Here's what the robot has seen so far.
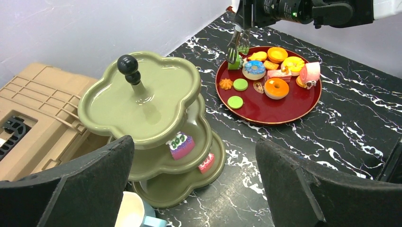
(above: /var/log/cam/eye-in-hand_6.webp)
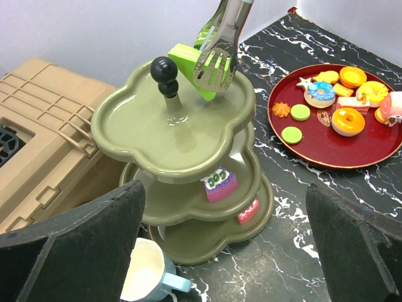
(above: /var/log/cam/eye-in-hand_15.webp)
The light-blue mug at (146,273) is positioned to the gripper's left.
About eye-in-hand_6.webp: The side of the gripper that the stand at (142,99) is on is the left.
